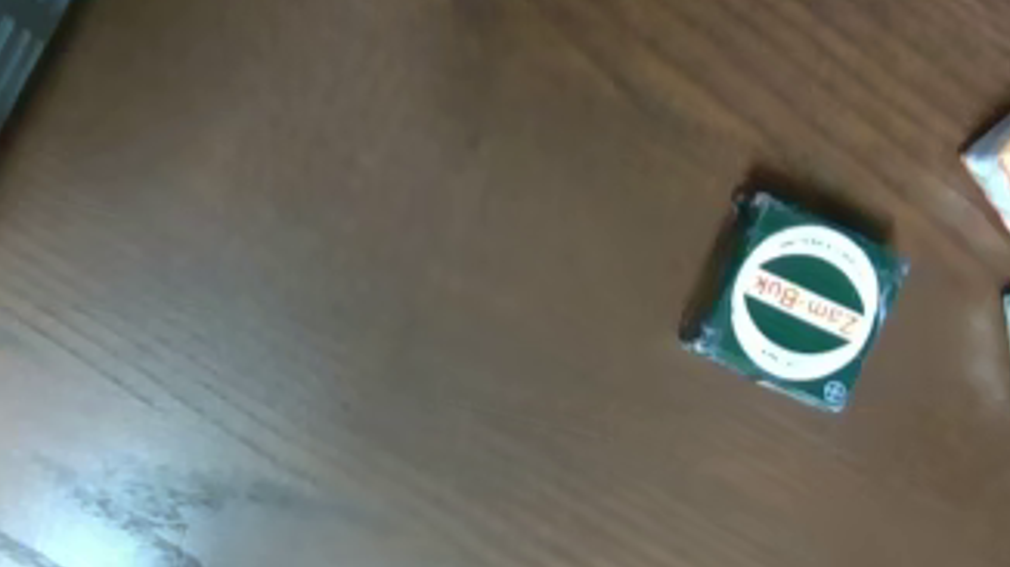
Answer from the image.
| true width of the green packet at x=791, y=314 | 63 mm |
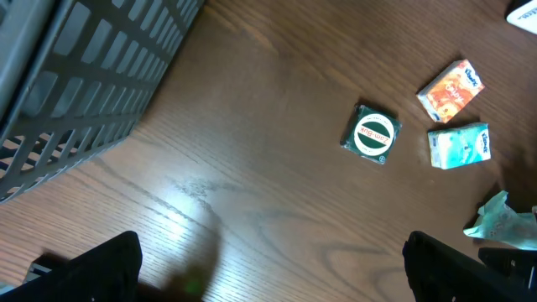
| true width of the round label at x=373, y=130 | 53 mm |
